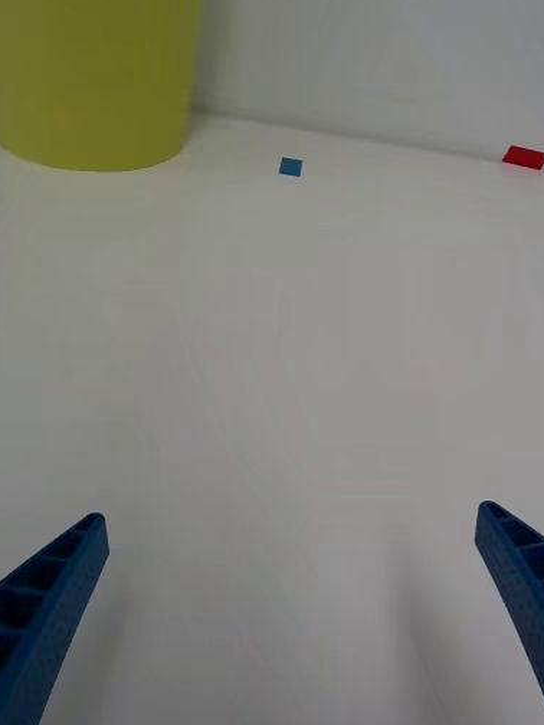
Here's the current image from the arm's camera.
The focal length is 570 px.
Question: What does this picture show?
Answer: A mostly bare white surface with a yellow-green rounded container, a small blue square and a red patch near the back, seen between two blue gripper fingers.

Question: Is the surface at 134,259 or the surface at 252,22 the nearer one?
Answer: surface at 134,259

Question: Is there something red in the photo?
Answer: Yes, there is a red patch at the upper right.

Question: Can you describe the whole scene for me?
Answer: Two blue gripper fingers reach in from the lower left and lower right over a plain white surface. At the top left stands a yellow-green object with a rounded base, partly cut off by the edge of the photo. A small blue square and a red patch lie toward the back, near a pale wall.

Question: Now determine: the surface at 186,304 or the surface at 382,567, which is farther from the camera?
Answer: surface at 186,304

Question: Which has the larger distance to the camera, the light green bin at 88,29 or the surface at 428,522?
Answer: light green bin at 88,29

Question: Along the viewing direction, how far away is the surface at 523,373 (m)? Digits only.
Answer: 0.320

